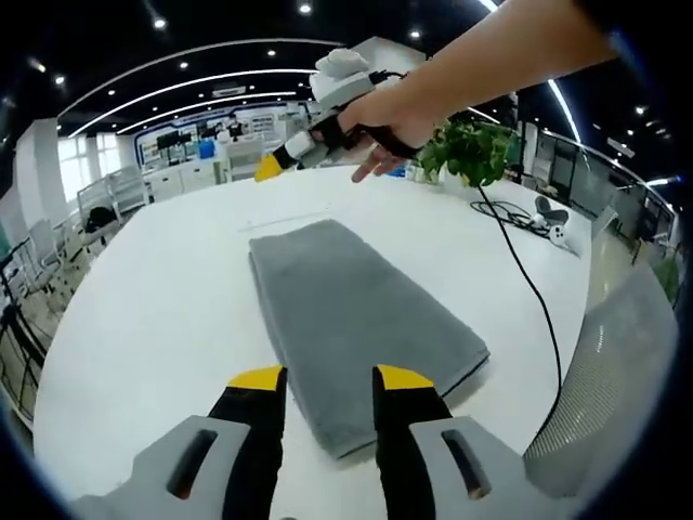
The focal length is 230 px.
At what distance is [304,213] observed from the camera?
1.809 feet

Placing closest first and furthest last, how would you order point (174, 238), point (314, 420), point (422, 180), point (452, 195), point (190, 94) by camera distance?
point (314, 420), point (174, 238), point (452, 195), point (422, 180), point (190, 94)

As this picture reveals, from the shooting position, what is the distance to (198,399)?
161 millimetres

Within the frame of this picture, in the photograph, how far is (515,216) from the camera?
0.62 meters

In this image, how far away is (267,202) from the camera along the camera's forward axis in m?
0.65

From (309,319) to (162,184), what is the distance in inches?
110.98

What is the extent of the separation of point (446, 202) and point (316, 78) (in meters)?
0.60

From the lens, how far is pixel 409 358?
0.19 meters

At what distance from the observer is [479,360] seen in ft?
0.56

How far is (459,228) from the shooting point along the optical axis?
1.640ft

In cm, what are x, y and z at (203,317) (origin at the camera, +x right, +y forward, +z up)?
(-17.8, 25.4, -7.0)

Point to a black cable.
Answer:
[543,303]

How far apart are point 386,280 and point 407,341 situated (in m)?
0.11

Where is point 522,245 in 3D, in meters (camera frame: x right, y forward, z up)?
(0.452, 0.440, 0.046)

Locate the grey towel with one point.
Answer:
[357, 321]

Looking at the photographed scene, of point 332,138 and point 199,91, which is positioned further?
point 199,91

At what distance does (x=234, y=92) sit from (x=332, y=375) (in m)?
6.60

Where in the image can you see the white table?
(141, 314)

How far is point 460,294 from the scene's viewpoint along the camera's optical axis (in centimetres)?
29.8

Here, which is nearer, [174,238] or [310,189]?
[174,238]

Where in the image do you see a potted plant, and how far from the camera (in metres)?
[471, 151], 0.627 metres
